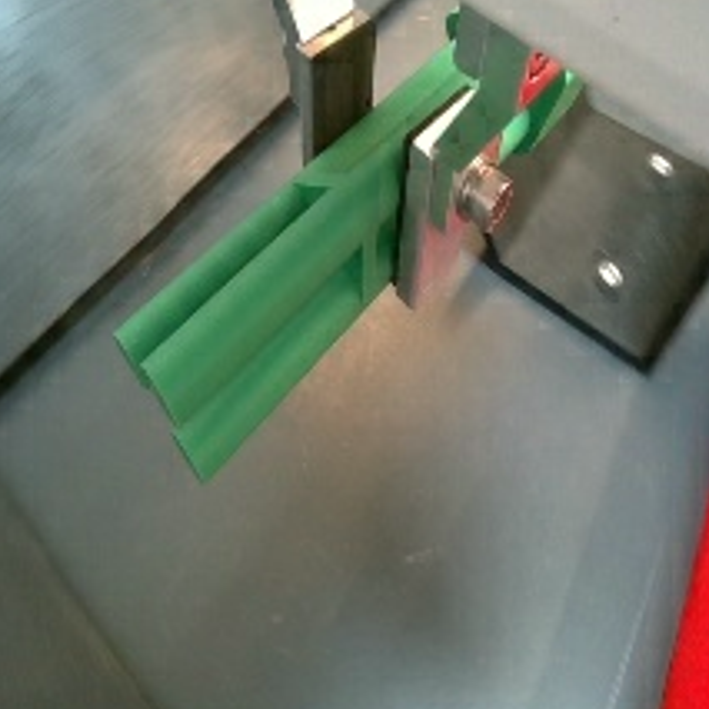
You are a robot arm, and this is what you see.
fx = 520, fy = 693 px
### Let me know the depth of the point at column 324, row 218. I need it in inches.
Around 5 inches.

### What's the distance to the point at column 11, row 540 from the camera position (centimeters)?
That's 19 centimeters.

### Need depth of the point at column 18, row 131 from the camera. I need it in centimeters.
23 centimeters or so.

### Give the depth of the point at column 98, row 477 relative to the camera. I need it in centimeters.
The camera is 21 centimeters from the point at column 98, row 477.

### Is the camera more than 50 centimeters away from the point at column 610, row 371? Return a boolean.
false

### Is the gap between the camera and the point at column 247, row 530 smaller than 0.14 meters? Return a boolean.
false

